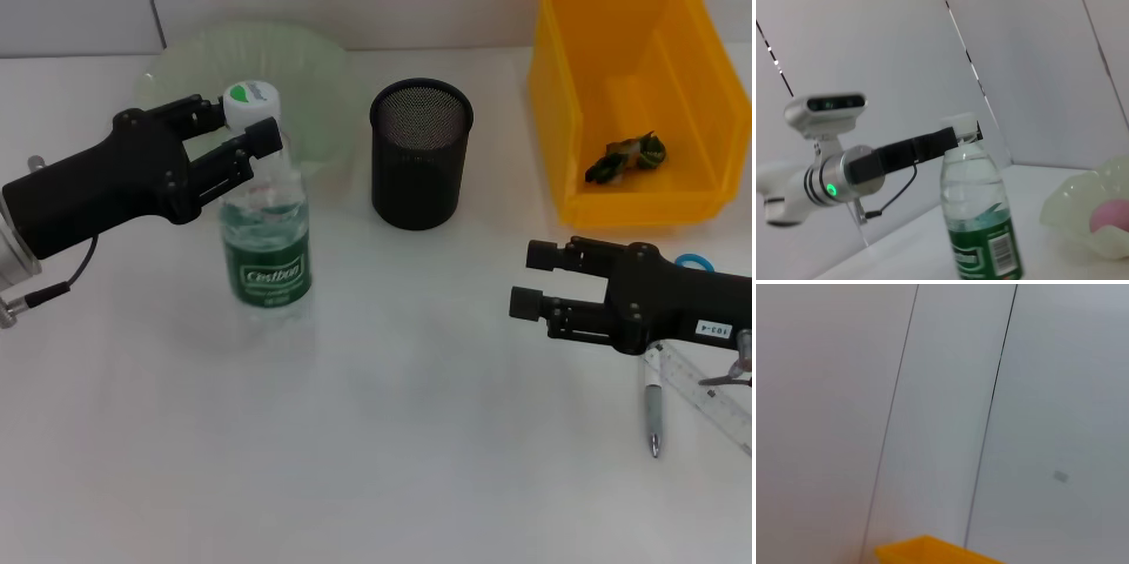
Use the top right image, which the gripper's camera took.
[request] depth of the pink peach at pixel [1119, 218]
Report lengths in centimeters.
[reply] About 41.7 cm from the camera.
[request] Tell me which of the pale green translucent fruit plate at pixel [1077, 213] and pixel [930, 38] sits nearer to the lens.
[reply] I'd say the pale green translucent fruit plate at pixel [1077, 213].
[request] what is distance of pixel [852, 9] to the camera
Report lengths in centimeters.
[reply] About 83.8 cm from the camera.
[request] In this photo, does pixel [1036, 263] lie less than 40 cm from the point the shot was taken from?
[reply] No
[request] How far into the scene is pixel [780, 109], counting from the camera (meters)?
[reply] Estimated at 0.803 m.
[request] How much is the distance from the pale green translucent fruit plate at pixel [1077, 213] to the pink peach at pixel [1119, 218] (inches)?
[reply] About 3.9 in.
